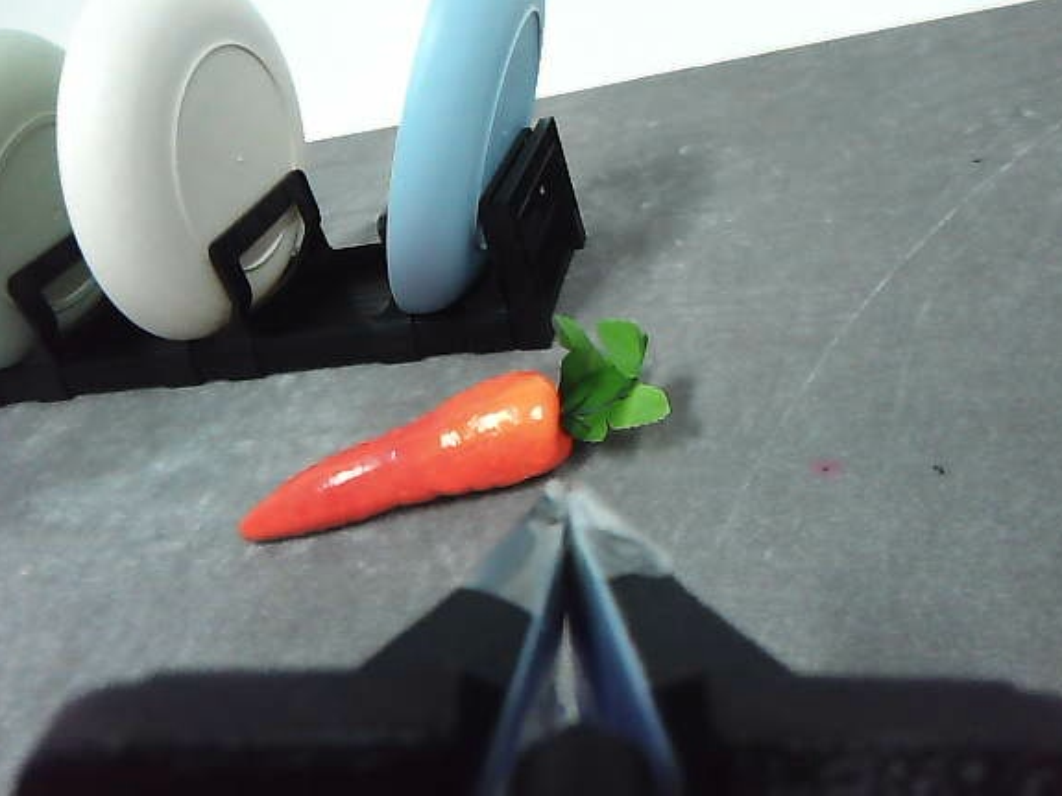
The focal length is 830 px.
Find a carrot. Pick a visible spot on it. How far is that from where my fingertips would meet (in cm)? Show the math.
Where the fingertips would meet: pixel (568, 510), depth ≈ 13.4 cm
Carrot: pixel (416, 457), depth ≈ 32.1 cm
Ahead = object depth - fingertip depth = 32.1 - 13.4 = 18.7 cm
Right of the fingertips ≈ -5.9 cm
Down from the fingertips ≈ 1.5 cm
Distance = sqrt(ahead^2 + right^2 + down^2) = sqrt(18.7^2 + (-5.9)^2 + 1.5^2) = 19.7 cm
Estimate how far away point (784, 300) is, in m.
0.398
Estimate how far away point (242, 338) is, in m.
0.452
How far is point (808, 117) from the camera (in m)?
0.578
